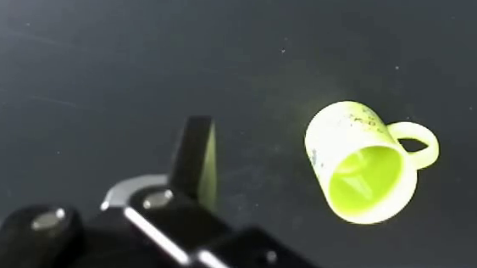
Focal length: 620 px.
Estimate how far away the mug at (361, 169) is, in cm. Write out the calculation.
True span: about 10.1 cm
Edge pixels: (343, 220), (381, 119)
Span in the image = sqrt((381 - 343)^2 + (220 - 119)^2) = 108 px
Depth = focal length * true span / span in the image = 620 * 10.1 / 108 = 58.0 cm
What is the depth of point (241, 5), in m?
0.588
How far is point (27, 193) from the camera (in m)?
0.622
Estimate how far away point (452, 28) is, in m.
0.630
